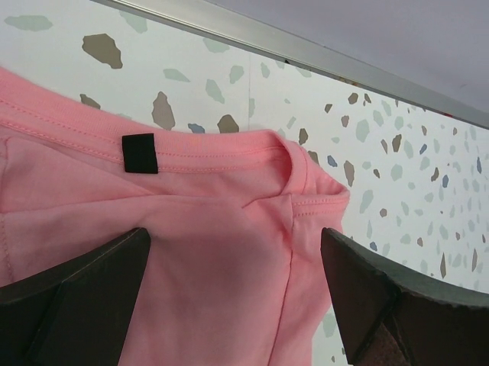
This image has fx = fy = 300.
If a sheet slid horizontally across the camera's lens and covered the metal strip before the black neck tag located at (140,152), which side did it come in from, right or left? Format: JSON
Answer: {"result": "right"}
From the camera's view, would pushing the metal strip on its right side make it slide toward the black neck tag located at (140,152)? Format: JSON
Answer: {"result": "yes"}
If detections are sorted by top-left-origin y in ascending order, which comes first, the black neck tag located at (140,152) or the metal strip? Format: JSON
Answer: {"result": "the metal strip"}
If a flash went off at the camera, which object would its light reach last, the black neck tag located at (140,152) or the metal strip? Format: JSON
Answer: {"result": "the metal strip"}
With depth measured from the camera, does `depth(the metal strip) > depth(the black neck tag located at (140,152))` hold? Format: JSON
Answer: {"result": "yes"}
